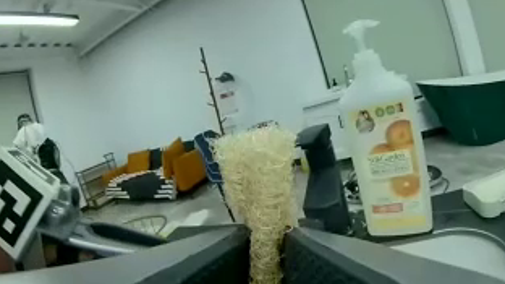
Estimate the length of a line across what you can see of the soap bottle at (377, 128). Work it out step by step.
Real size ~ 9.4 cm
Edges: (346, 135), (418, 121)
Size in the image = sqrt((418 - 346)**2 + (135 - 121)**2) = 73 px
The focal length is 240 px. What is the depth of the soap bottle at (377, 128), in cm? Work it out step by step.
Distance from the camera = focal length * real size / size in the image = 240 * 9.4 / 73 = 30.9 cm
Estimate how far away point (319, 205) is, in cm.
36.7
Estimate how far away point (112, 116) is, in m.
4.042
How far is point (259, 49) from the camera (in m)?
3.114
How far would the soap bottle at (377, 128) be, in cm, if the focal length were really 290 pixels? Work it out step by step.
Distance from the camera = focal length * real size / size in the image = 290 * 9.4 / 73 = 37.3 cm
